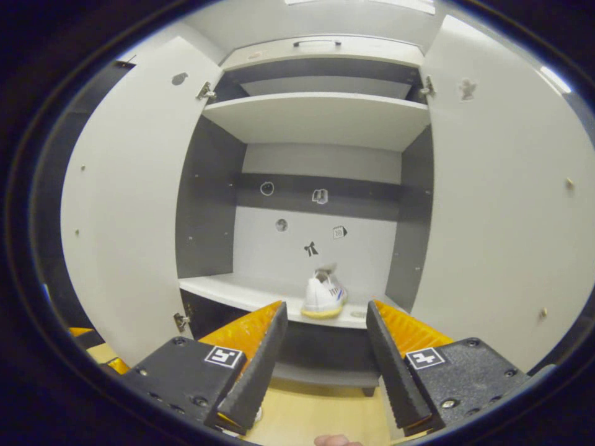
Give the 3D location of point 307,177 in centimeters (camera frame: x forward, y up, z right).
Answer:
(56.4, 15.0, 2.6)

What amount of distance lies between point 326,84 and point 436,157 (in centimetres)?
41.0

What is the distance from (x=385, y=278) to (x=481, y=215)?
0.42m

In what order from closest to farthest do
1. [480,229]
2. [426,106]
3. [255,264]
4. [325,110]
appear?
1. [480,229]
2. [426,106]
3. [325,110]
4. [255,264]

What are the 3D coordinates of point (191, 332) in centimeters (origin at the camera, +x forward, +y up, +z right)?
(34.8, -28.4, -26.2)

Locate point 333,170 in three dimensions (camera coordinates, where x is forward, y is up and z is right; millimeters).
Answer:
(547, 173, 99)

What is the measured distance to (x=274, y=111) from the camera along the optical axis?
1.267 feet

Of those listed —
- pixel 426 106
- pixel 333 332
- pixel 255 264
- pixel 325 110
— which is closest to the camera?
pixel 426 106

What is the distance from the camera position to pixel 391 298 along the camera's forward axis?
0.43 meters

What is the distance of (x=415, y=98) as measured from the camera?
31.5 cm

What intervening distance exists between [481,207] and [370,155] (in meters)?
0.44

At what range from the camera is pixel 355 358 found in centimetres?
36.3

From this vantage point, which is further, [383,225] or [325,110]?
[383,225]

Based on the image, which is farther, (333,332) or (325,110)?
(333,332)

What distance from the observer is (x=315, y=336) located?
1.551ft

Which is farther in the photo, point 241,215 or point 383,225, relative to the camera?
point 241,215

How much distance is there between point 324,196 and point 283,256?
231 mm

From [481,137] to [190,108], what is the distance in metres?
0.50

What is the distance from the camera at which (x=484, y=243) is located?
0.12m

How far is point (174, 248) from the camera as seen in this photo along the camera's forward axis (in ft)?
1.13

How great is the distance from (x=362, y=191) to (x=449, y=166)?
12.66 inches

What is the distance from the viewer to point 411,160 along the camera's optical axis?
40.5cm

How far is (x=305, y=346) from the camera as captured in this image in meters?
0.42
